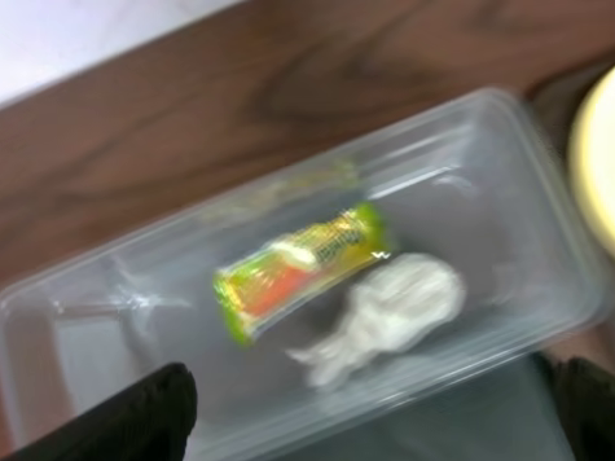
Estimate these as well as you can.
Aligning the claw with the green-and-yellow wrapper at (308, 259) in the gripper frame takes 5cm to the left and 8cm down.
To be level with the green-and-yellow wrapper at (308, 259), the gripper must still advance 20cm.
